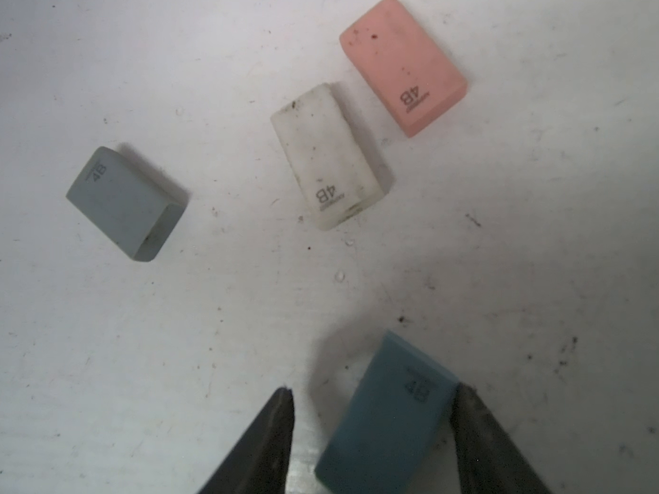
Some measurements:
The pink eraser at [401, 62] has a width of 25 millimeters.
